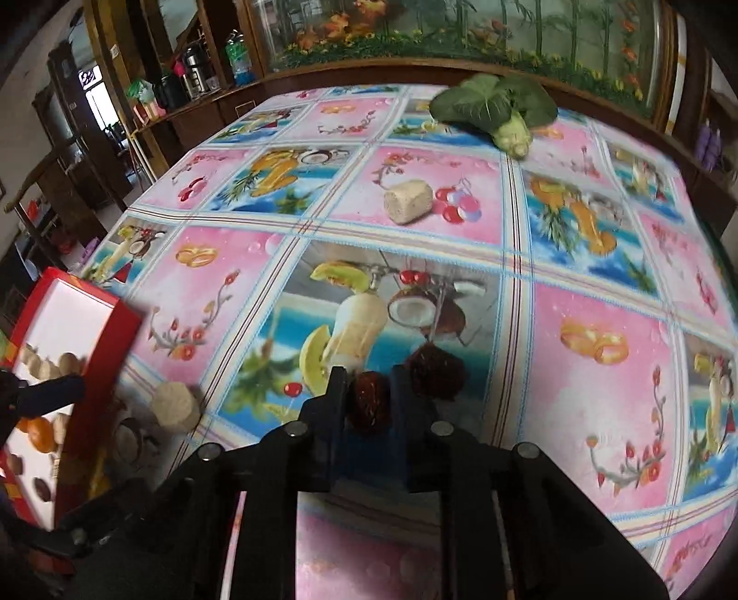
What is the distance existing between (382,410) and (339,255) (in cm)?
10.3

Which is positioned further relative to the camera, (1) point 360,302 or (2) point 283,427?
(1) point 360,302

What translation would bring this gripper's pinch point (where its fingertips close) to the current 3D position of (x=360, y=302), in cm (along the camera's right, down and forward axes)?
(-0.4, -3.8, 2.7)

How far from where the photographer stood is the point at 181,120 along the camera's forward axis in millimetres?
1062

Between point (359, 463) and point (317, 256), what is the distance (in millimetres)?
125

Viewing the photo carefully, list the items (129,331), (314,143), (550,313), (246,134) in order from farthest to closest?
(246,134), (314,143), (129,331), (550,313)

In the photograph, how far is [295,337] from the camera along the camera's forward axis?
14.9 centimetres

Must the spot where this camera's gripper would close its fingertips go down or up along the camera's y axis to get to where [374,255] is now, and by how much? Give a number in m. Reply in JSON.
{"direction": "up", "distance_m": 0.067}

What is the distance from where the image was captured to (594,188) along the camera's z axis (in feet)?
0.665

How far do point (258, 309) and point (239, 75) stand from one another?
1434 millimetres

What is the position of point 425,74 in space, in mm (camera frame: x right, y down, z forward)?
(226, -881, 806)

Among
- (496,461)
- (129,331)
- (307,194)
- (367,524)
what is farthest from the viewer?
(307,194)

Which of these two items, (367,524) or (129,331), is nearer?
(367,524)

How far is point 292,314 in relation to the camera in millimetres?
158

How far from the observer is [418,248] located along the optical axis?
174mm

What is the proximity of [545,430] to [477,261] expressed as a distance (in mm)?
105

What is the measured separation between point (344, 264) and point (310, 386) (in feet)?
0.255

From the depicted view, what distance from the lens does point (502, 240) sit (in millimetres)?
171

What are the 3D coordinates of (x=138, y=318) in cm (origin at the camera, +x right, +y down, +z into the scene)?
(-17.6, 1.1, 16.8)

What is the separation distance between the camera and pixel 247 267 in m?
0.184

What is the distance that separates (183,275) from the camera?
19.2 centimetres

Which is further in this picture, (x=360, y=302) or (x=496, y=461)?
(x=360, y=302)

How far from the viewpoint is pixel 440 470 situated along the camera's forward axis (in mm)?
68

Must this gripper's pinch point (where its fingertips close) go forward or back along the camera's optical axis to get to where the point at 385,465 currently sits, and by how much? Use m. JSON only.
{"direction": "back", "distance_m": 0.021}

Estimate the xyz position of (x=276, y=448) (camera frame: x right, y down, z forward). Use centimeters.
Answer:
(-2.5, 4.0, 6.9)

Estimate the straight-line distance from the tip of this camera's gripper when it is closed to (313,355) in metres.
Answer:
0.032

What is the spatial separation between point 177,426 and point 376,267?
146mm
